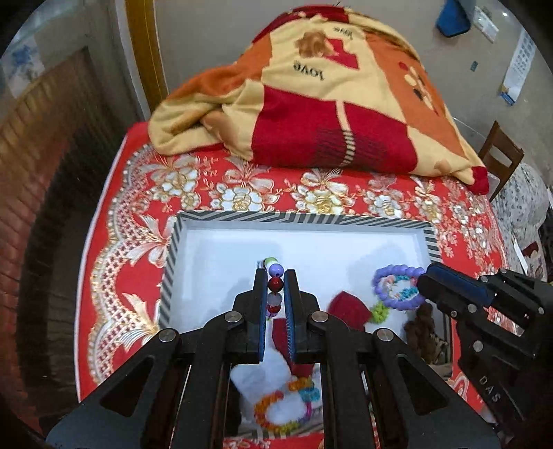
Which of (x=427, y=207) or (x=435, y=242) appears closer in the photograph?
(x=435, y=242)

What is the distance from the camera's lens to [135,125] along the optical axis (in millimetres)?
307

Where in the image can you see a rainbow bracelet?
(287, 404)

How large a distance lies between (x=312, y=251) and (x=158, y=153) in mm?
272

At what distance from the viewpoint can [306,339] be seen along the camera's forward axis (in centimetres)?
7.0

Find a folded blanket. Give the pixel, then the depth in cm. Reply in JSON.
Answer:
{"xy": [328, 97], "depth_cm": 29.1}

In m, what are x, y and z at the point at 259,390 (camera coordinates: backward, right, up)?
(-0.134, -0.011, -0.131)

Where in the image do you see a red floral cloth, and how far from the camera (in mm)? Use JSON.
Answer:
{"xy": [131, 276], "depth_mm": 204}

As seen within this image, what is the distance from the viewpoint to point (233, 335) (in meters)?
0.073

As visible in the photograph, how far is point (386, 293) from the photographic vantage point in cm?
22.2

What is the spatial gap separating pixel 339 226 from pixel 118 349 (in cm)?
30.2

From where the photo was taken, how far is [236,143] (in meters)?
0.269

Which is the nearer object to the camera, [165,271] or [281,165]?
[165,271]

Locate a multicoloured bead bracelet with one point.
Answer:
(275, 284)

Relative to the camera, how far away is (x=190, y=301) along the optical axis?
20.0cm

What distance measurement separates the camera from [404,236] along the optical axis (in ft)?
0.871

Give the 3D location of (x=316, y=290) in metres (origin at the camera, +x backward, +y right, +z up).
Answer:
(-0.221, 0.046, -0.070)

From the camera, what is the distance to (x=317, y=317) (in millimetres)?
77

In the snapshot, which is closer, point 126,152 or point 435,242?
point 435,242

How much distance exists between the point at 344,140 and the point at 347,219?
0.388ft

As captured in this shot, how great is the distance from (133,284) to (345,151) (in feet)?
1.045
